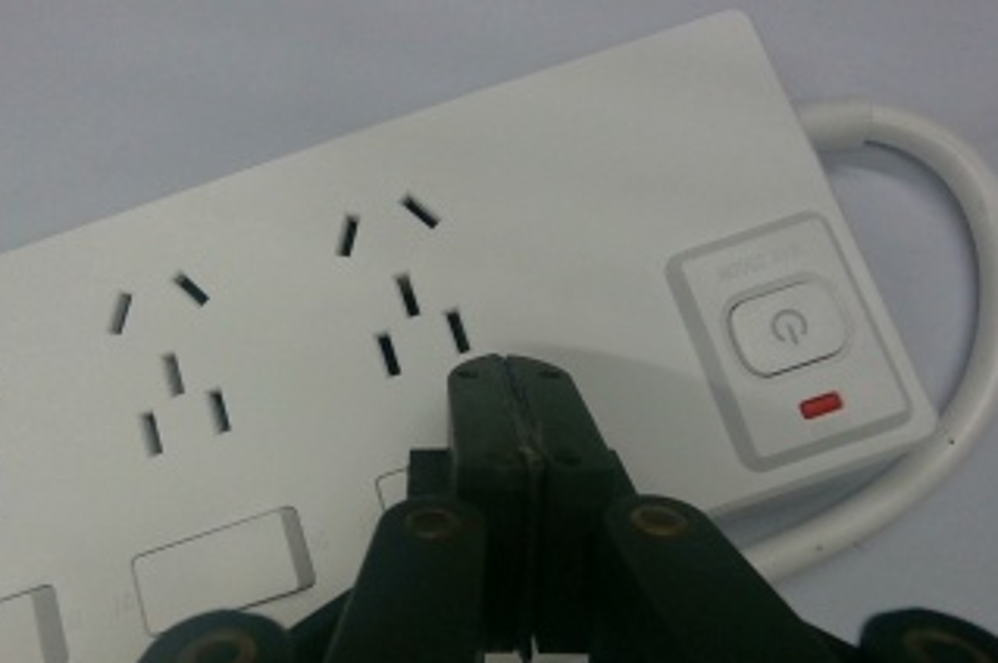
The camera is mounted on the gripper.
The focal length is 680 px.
Panning which way, right or left, would be sensible if you want the power button seen at (786, 323) centred in the shot?
Right
To reach the power button seen at (786, 323) from the image centre, should the gripper move towards or away from the image's right edge?
Towards
